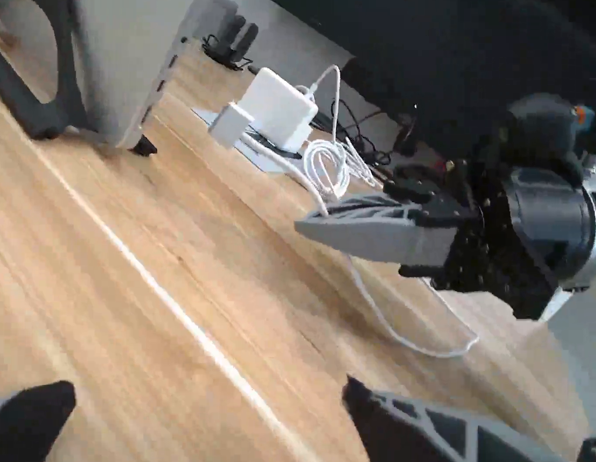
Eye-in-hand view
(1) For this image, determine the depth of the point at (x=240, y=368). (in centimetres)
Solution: 17.9
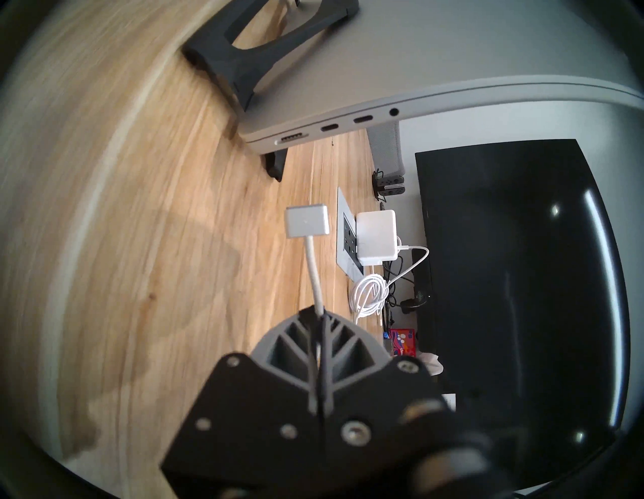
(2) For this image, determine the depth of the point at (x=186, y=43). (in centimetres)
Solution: 9.1
